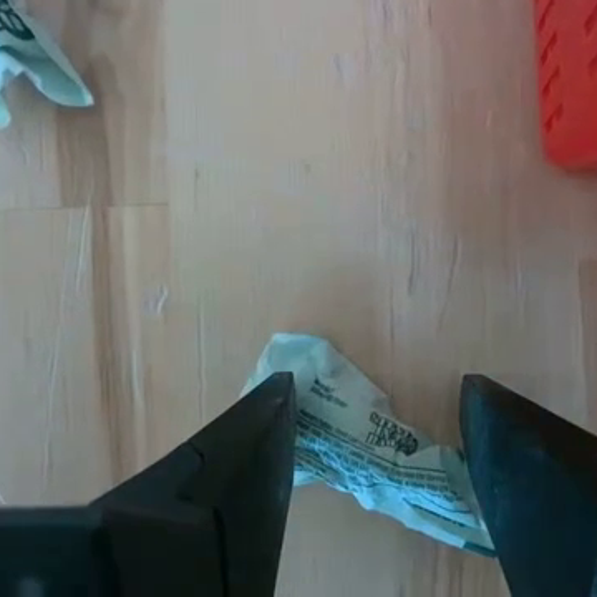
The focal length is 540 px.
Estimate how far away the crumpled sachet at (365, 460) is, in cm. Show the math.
Physical size ≈ 5.7 cm
Edges: (255, 365), (471, 551)
Size in pixels = √((471 - 255)² + (551 - 365)²) = 285 px
Depth = focal length · physical size / size in pixels = 540 · 5.7 / 285 = 10.8 cm
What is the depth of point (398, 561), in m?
0.110
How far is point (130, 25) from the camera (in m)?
0.117
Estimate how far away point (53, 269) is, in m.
0.112
